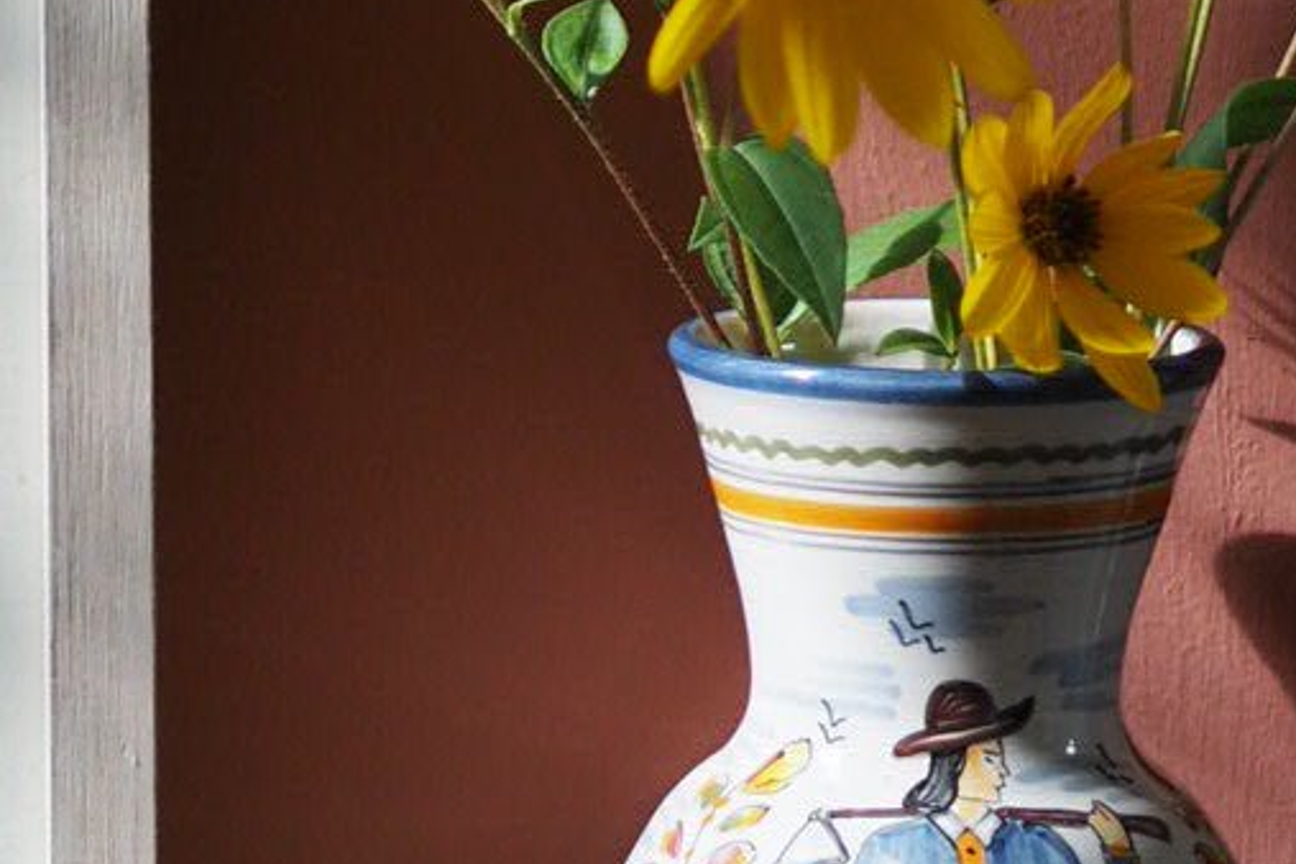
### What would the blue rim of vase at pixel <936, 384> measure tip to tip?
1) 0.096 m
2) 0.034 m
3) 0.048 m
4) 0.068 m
1

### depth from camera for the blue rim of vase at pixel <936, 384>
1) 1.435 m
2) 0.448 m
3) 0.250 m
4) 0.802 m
4

